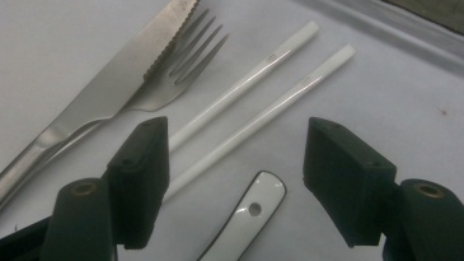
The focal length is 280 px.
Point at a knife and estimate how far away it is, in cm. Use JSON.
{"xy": [98, 101], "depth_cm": 14.1}
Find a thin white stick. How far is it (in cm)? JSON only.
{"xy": [342, 56], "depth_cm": 15.2}
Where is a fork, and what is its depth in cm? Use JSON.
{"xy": [179, 69], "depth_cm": 15.4}
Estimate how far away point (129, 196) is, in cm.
6.8
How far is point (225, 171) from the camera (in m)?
0.145
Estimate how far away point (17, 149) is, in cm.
15.2
